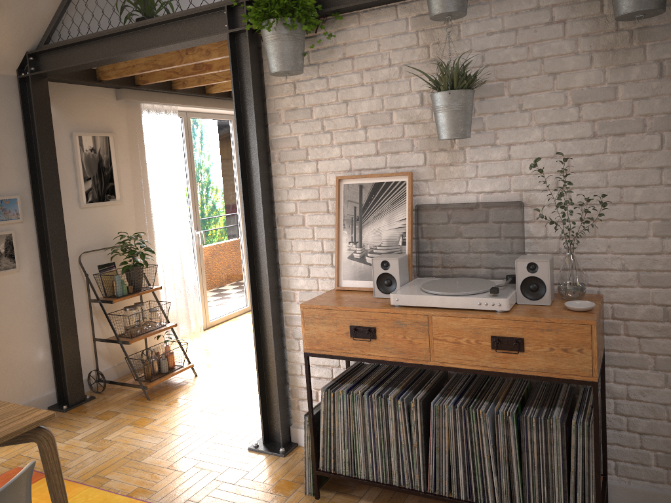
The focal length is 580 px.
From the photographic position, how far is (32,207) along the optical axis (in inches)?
162

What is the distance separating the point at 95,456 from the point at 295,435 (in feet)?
3.88

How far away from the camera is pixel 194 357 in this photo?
5.16m

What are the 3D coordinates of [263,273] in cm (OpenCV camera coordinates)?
(-41, 26, 330)

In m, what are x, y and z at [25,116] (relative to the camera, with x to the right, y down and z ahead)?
(-2.15, -0.77, 4.04)

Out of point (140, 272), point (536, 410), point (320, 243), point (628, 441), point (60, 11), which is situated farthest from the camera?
point (140, 272)

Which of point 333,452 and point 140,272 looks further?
point 140,272

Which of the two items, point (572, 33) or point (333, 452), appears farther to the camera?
point (333, 452)

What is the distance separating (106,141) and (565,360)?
387 cm

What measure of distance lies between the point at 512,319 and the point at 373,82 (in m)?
1.34

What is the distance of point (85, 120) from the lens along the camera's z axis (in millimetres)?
4525

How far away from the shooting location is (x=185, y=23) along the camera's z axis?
3335mm

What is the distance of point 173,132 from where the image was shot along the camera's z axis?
529cm

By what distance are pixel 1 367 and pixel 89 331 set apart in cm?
72

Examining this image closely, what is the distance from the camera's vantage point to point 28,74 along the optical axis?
3.94 m

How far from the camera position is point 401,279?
2.67m

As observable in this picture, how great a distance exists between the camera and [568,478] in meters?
2.28

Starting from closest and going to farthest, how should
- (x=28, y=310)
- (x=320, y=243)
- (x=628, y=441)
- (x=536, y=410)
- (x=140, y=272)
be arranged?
(x=536, y=410)
(x=628, y=441)
(x=320, y=243)
(x=28, y=310)
(x=140, y=272)

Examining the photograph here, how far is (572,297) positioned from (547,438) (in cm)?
57

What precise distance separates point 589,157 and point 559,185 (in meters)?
0.17

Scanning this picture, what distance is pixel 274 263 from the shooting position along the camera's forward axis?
327 cm

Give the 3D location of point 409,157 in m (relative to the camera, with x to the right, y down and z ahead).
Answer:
(0.36, -0.34, 2.85)
